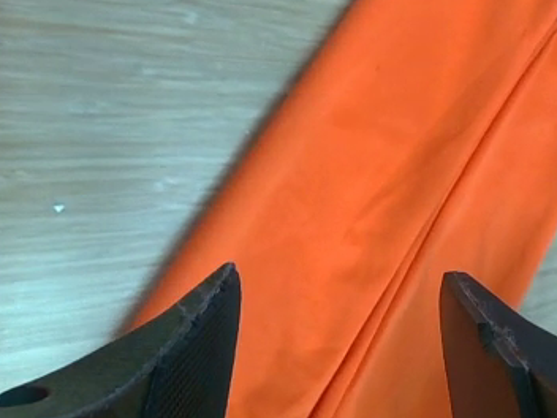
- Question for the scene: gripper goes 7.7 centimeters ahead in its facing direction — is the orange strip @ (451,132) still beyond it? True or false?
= true
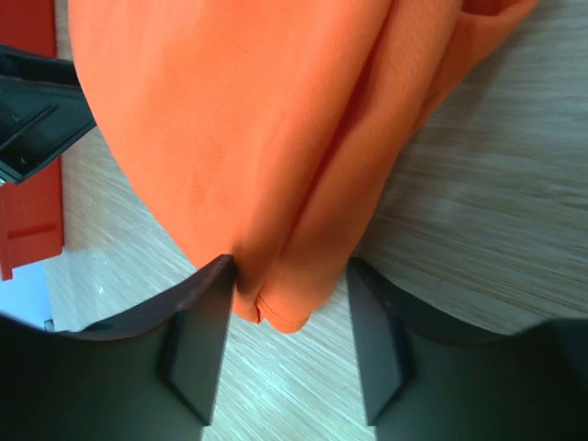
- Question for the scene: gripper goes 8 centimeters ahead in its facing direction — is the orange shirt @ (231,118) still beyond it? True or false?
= false
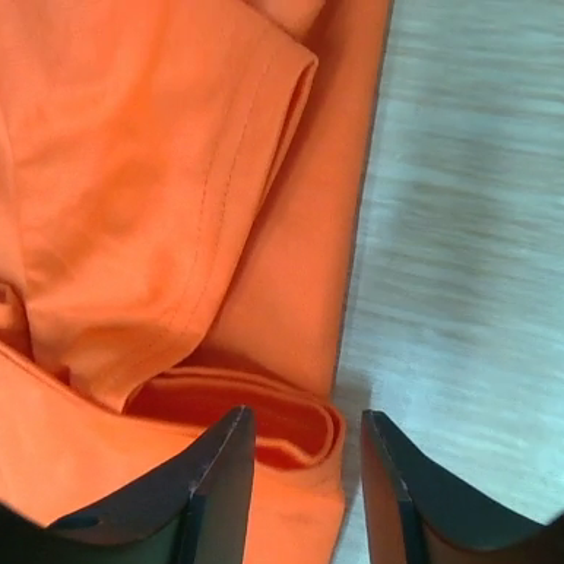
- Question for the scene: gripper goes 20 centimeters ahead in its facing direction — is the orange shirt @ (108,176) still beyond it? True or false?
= false
